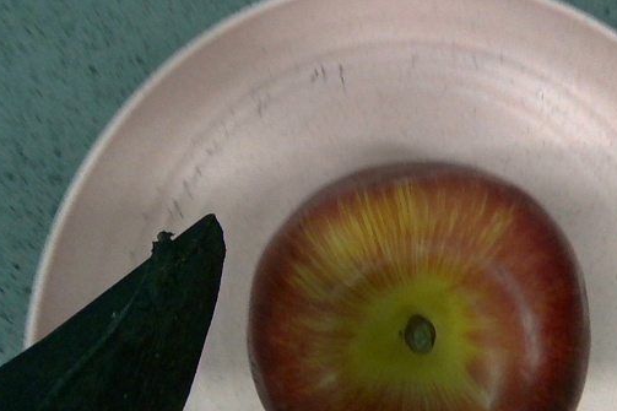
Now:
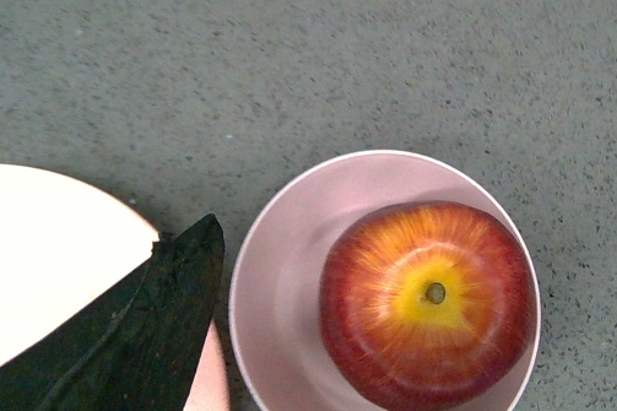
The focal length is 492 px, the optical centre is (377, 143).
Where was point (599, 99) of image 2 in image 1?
out of view
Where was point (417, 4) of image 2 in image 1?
out of view
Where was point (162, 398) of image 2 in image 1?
on the gripper
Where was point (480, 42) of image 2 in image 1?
out of view
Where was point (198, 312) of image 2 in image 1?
on the gripper
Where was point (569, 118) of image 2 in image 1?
out of view
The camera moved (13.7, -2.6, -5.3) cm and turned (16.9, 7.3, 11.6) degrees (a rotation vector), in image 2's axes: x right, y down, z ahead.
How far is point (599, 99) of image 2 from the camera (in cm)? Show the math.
In image 1: out of view, so can't triangulate
Depth by eye ≈ 32.6 cm
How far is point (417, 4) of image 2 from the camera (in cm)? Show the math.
In image 1: out of view, so can't triangulate
Depth by eye ≈ 35.5 cm
